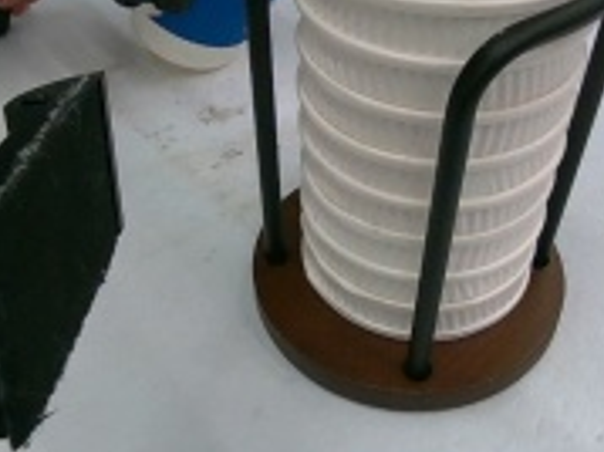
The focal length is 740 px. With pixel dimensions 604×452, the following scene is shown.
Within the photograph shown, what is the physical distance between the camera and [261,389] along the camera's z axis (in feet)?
0.769

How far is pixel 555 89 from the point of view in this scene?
17.8cm

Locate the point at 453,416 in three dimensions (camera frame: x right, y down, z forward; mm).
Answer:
(46, 57, 227)

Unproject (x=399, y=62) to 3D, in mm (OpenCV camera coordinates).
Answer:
(22, -37, 164)

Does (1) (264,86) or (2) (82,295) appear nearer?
(2) (82,295)

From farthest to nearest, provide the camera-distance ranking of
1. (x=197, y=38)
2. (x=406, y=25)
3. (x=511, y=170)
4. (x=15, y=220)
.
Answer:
1. (x=197, y=38)
2. (x=511, y=170)
3. (x=406, y=25)
4. (x=15, y=220)

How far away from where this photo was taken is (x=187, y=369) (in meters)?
0.240

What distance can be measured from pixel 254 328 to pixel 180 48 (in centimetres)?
15.7

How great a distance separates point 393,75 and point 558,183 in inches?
3.36

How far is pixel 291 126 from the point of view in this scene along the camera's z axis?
1.079ft

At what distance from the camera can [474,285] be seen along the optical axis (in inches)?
8.48

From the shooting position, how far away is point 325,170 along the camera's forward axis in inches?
8.03

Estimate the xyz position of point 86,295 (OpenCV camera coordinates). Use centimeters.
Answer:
(-2.9, 0.9, 10.0)

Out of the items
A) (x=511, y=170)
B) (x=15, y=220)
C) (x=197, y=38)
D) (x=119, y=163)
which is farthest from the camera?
(x=197, y=38)

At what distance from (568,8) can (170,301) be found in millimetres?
166

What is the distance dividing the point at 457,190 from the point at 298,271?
0.095m

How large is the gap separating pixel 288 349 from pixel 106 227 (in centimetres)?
13.6

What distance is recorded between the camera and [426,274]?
189 mm

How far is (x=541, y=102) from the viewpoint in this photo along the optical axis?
176mm

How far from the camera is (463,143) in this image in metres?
0.157

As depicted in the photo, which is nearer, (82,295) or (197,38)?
(82,295)

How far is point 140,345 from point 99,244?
0.148 m

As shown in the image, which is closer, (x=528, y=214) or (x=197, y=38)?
(x=528, y=214)
